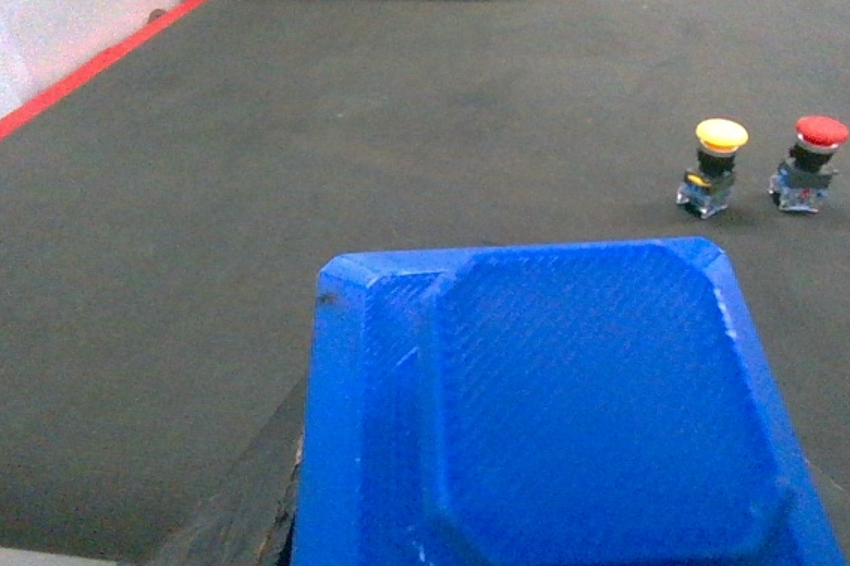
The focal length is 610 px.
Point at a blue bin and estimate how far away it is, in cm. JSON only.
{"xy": [566, 405], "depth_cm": 6.2}
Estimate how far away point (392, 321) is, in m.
0.067
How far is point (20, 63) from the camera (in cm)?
76.0
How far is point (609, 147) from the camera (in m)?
0.632
